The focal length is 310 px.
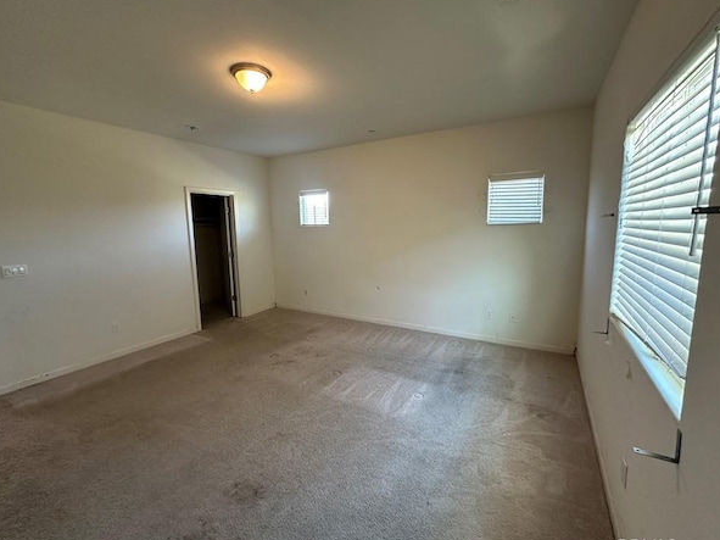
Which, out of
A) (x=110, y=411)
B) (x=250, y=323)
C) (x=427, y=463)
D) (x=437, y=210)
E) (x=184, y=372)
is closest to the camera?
(x=427, y=463)

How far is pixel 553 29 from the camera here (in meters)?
1.85

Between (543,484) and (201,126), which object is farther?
(201,126)

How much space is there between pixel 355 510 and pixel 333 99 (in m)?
3.11

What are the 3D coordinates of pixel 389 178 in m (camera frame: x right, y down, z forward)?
(0.42, -1.28, 4.35)

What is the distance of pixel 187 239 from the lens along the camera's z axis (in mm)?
4381

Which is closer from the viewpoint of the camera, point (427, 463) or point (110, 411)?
point (427, 463)

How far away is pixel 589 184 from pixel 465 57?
196 cm

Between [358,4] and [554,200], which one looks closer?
[358,4]

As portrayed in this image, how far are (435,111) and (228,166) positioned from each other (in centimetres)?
325

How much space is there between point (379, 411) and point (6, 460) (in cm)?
252

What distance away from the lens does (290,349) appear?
389cm

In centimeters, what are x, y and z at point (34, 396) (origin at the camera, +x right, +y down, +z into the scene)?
(-293, 114, 291)

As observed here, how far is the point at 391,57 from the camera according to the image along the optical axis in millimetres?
2158

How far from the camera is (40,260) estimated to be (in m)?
3.14

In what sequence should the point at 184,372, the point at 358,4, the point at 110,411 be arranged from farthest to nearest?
1. the point at 184,372
2. the point at 110,411
3. the point at 358,4

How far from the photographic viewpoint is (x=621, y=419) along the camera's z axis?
156 centimetres

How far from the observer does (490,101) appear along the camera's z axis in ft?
9.67

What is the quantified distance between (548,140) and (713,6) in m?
2.73

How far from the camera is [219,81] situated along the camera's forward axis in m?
2.48

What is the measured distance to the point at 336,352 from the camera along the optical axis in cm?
374

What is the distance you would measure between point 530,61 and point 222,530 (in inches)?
136

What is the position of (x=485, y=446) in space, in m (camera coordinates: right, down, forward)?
(0.85, 1.19, 2.13)
